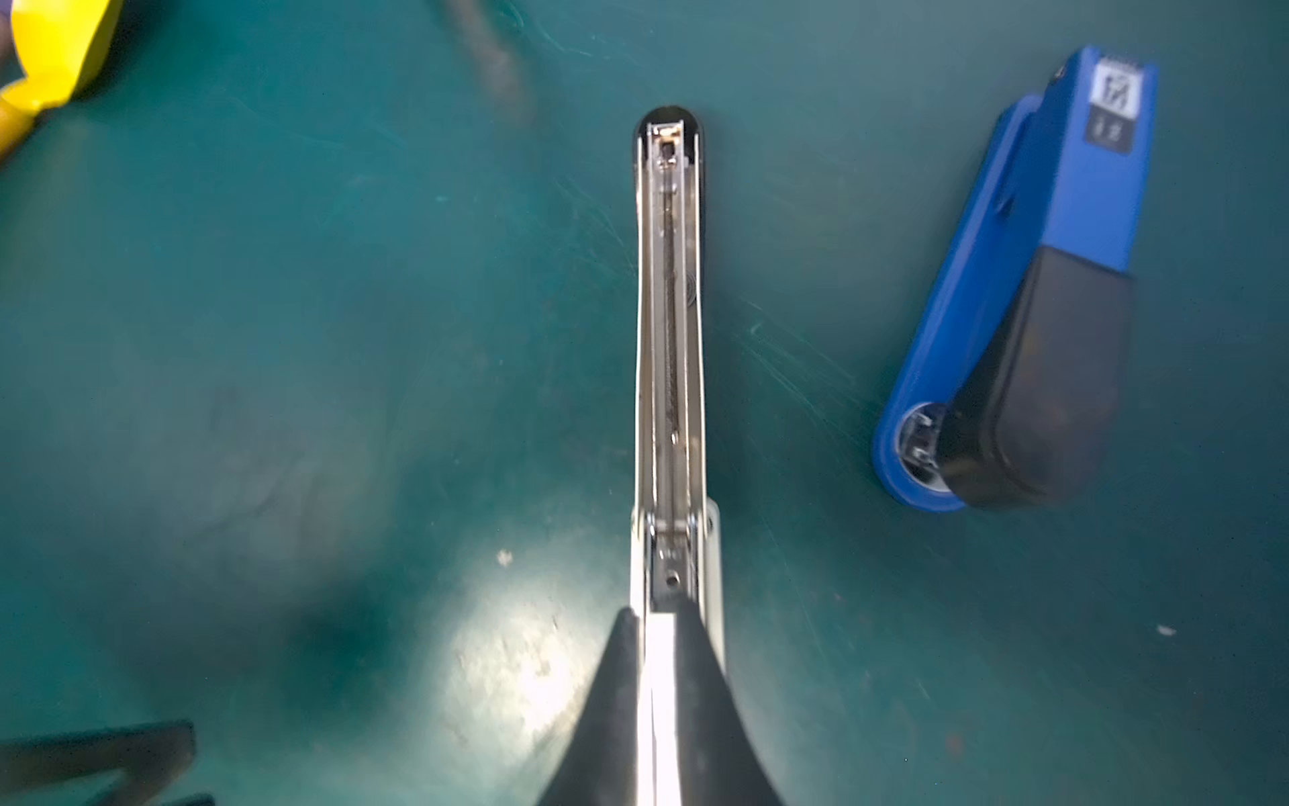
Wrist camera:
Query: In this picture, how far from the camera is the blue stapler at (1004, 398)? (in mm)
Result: 113
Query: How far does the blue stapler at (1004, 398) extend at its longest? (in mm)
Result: 140
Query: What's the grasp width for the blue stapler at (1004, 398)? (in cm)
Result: 6.2
